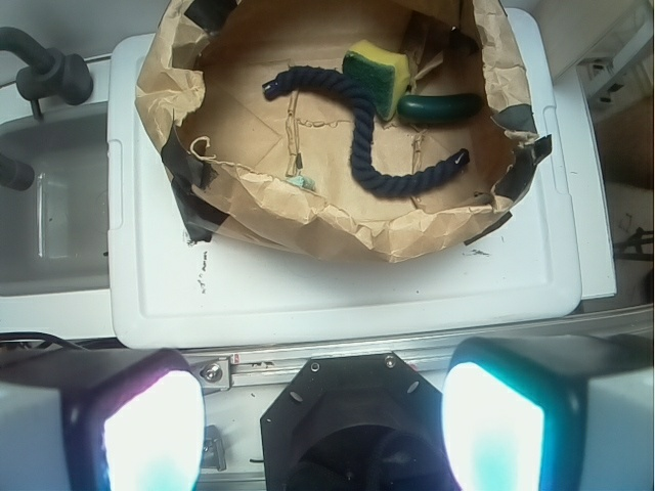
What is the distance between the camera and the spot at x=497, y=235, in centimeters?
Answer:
27.0 cm.
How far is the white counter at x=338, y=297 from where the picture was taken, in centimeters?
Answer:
26.9 cm.
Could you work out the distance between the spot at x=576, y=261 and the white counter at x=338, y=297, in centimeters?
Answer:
20.1 cm.
